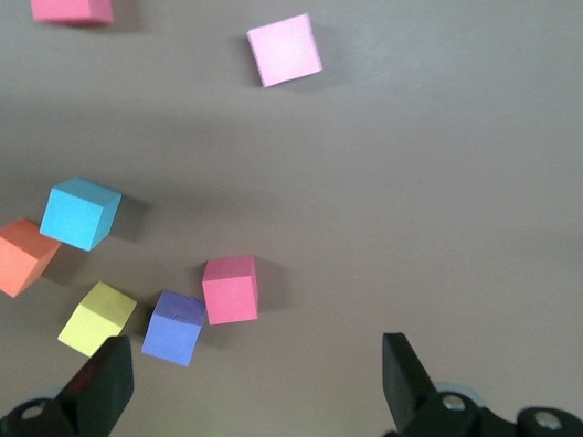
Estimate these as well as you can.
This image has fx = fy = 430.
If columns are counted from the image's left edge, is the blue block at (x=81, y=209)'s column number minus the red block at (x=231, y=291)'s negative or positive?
negative

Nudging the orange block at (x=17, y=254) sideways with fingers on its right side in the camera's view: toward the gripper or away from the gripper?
away from the gripper

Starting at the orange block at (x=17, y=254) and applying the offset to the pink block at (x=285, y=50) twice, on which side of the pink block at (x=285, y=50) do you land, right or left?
right

